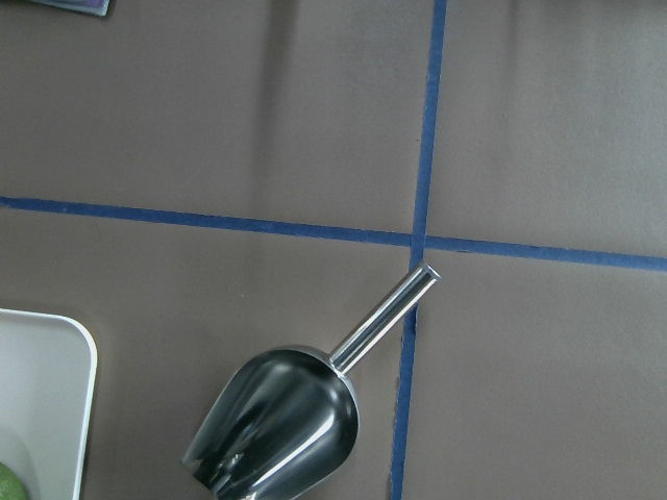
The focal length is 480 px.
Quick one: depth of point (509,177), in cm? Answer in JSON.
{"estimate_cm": 37.8}
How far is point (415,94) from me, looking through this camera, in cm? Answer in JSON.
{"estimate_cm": 38.7}
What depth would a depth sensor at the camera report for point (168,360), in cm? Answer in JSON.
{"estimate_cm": 38.3}
